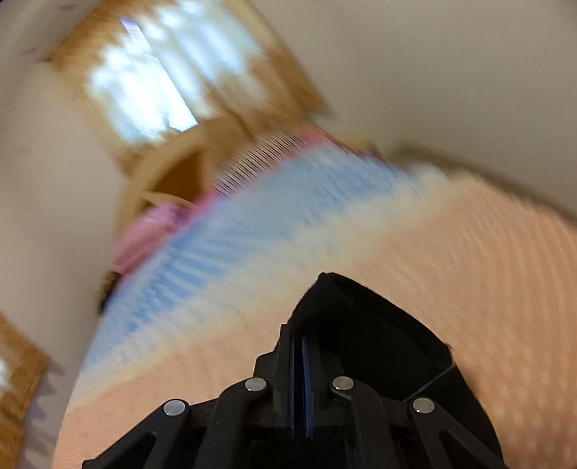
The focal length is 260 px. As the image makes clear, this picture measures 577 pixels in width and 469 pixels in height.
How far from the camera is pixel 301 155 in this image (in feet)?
4.281

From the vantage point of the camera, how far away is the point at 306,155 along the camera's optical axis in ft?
4.146

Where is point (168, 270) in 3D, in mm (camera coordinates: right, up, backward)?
(-530, -150, -1061)

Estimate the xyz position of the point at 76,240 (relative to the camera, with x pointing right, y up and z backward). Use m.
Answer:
(-1.948, 0.008, -1.825)

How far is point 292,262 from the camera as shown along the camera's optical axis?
585 mm

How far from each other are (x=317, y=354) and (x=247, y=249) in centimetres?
69.7

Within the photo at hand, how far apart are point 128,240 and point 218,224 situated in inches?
33.44

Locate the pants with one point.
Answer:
[376,332]

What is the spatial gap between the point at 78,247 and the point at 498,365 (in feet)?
8.955

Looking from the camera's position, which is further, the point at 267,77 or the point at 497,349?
the point at 267,77

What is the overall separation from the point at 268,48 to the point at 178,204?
129.9 cm

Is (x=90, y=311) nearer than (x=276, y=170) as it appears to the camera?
No

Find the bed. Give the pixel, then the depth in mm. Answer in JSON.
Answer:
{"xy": [504, 268], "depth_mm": 232}

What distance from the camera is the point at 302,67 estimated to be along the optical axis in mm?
1603

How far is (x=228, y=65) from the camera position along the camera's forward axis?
1.493 m

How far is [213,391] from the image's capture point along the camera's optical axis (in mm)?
390

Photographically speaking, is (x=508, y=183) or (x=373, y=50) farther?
(x=373, y=50)

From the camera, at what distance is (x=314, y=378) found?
78 mm

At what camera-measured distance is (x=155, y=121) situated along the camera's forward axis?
5.272 feet
